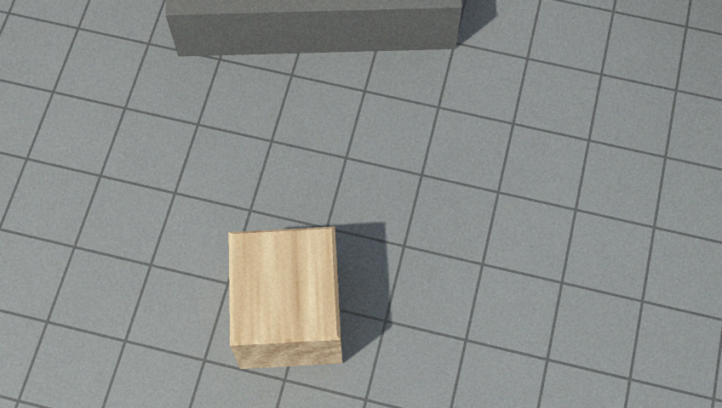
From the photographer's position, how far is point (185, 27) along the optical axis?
0.389m

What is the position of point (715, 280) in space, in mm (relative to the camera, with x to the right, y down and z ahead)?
(119, 25, 375)

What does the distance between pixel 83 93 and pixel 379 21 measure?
0.357 ft

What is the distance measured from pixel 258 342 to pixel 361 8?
122 mm

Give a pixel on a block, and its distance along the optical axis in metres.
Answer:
(284, 297), 0.340 metres

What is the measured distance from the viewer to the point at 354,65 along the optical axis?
40.6 cm

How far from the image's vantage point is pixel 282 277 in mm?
342

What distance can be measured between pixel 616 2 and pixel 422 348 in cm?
15.1

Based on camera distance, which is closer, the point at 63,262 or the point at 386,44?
the point at 63,262

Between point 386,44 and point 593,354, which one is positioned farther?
point 386,44

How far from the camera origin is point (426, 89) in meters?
0.402

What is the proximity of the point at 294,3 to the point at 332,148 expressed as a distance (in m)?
0.052

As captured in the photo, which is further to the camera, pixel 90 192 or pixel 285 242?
pixel 90 192

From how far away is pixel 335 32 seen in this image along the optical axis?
0.395 m

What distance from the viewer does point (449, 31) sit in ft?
1.299

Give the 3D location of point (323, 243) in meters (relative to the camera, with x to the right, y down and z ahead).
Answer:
(-0.012, 0.012, 0.346)

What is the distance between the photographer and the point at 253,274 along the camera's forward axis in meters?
0.343

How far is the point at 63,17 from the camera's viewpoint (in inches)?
16.27
